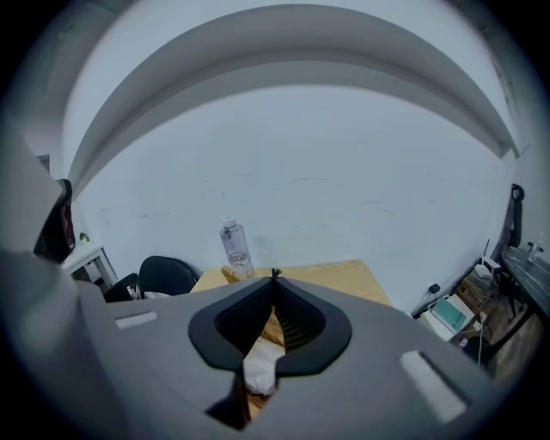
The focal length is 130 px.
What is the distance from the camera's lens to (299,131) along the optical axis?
316 mm

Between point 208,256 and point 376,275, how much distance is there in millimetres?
684

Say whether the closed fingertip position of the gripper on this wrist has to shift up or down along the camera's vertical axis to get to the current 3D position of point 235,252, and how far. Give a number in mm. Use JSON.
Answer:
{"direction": "down", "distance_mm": 42}

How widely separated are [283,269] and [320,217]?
219mm

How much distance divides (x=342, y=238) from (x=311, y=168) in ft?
0.797

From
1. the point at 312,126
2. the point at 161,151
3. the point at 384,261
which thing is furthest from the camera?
the point at 384,261

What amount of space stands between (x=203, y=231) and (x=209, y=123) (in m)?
0.361

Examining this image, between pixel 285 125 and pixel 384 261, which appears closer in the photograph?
pixel 285 125

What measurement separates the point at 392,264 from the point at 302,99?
0.677 m

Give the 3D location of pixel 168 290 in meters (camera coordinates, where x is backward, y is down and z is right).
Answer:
(-0.447, 0.343, -0.492)

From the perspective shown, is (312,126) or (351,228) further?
(351,228)

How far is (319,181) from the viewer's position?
35.3 cm

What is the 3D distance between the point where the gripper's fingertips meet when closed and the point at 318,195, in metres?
0.309

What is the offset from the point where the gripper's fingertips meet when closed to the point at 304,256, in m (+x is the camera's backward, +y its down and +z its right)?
(-0.316, 0.085, 0.105)

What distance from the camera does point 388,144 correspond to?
0.977ft

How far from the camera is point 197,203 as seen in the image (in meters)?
0.400

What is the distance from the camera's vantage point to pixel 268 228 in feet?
1.322

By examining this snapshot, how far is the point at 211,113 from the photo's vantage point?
312 mm

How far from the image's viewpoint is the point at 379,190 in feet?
1.121

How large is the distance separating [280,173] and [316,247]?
26.3cm

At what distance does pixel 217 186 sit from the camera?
0.378 m

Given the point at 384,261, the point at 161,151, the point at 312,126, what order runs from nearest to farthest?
the point at 312,126, the point at 161,151, the point at 384,261

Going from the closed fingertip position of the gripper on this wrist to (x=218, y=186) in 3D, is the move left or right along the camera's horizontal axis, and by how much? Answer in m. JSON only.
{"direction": "left", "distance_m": 0.170}

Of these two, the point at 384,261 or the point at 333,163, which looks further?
the point at 384,261

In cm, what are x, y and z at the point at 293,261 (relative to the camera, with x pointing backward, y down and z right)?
(-43.1, 15.9, 6.1)

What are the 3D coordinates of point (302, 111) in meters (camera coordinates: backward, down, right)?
(-0.298, -0.290, 0.073)

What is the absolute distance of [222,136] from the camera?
333 mm
